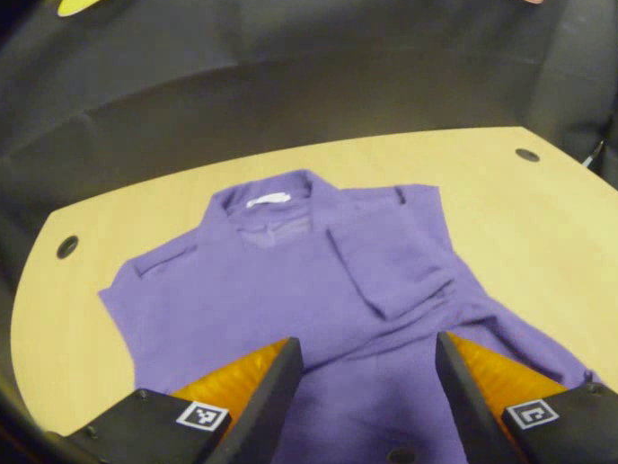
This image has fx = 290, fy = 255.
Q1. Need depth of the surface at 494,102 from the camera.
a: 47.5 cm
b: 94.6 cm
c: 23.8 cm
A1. a

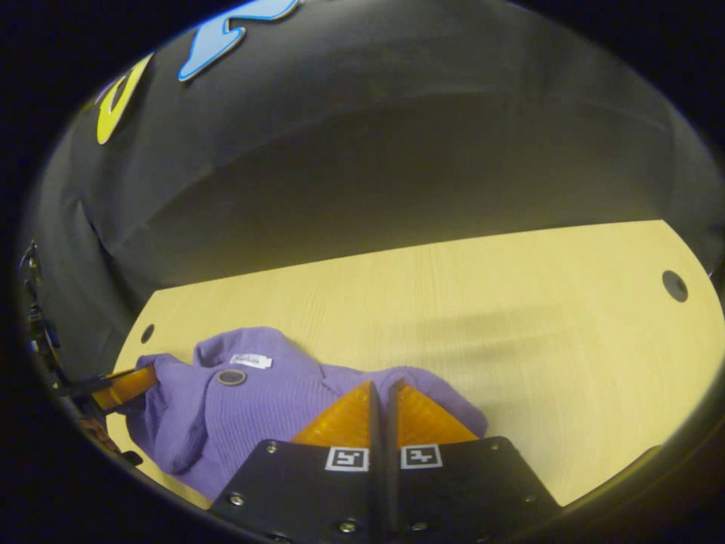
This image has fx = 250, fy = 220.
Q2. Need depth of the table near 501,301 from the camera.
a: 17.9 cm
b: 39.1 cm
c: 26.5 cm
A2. a

